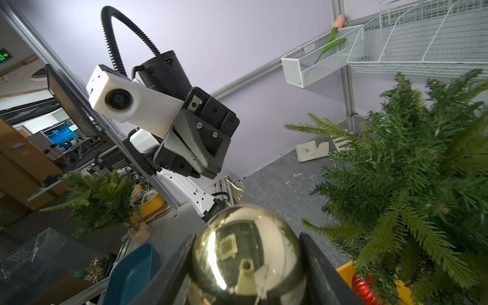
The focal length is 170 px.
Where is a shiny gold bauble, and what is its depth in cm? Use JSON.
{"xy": [248, 263], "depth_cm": 6.6}
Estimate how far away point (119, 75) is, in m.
0.150
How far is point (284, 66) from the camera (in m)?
0.713
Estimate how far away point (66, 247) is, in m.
0.873
